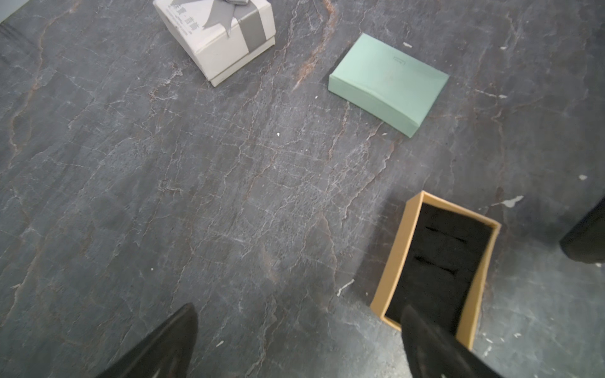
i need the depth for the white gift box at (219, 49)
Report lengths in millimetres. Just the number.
173
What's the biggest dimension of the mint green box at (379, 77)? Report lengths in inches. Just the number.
3.1
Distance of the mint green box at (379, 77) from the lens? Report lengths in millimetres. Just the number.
171
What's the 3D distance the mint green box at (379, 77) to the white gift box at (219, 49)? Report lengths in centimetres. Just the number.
13.1
